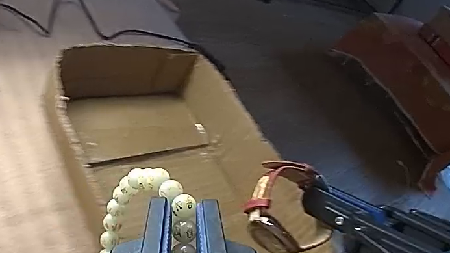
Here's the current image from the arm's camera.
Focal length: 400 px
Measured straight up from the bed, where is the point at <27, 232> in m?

0.000 m

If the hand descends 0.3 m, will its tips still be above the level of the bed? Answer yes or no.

no

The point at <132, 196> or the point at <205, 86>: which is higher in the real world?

the point at <132, 196>

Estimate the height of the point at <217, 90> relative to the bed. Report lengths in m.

0.060 m

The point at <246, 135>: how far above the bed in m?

0.056 m

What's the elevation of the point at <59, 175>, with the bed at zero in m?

0.000 m

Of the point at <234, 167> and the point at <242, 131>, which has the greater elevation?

the point at <242, 131>

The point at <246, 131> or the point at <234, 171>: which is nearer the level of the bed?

the point at <234, 171>

